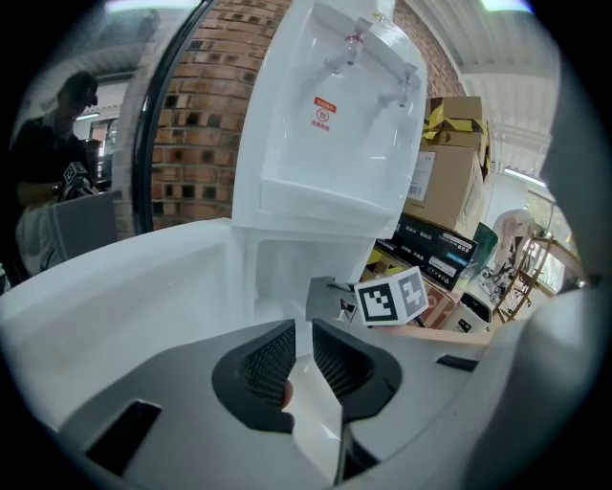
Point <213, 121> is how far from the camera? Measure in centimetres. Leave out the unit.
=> 35.6
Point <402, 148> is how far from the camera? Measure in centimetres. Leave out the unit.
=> 22.0
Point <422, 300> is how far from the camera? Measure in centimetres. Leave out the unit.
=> 16.4
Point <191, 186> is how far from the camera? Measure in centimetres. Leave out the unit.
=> 41.9
